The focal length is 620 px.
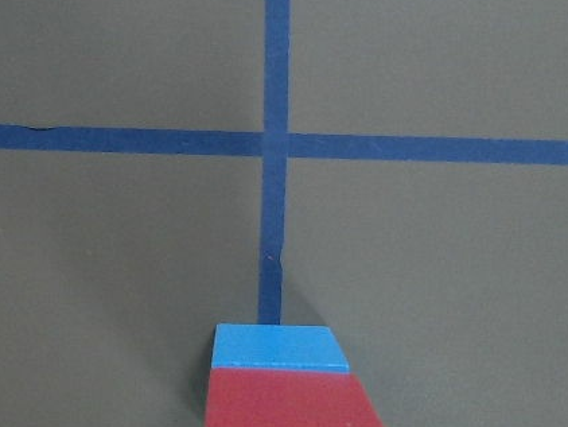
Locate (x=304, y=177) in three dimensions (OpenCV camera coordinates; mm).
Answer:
(9, -15, 263)

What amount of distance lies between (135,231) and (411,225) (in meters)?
0.12

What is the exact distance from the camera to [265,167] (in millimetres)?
262

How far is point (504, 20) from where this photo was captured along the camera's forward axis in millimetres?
261

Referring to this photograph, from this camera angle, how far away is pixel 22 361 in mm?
264

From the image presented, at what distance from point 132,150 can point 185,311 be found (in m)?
0.07

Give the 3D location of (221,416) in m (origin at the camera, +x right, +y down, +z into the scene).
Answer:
(-0.019, 0.061, 0.186)

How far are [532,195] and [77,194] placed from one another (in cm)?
19.2

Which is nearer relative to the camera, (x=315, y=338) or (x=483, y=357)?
(x=315, y=338)

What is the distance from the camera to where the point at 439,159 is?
0.873ft

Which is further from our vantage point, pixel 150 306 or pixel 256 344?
pixel 150 306

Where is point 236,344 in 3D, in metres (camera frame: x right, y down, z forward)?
(-0.019, 0.051, 0.242)

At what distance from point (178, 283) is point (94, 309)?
0.04 m

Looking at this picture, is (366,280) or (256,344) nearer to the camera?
(256,344)

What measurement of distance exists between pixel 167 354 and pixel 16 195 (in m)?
0.09

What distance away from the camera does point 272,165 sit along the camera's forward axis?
262mm

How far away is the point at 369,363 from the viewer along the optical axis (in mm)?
274

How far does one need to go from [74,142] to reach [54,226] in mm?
37

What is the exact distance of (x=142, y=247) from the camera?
0.26 m

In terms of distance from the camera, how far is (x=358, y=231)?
0.27m

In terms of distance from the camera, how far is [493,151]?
0.27m
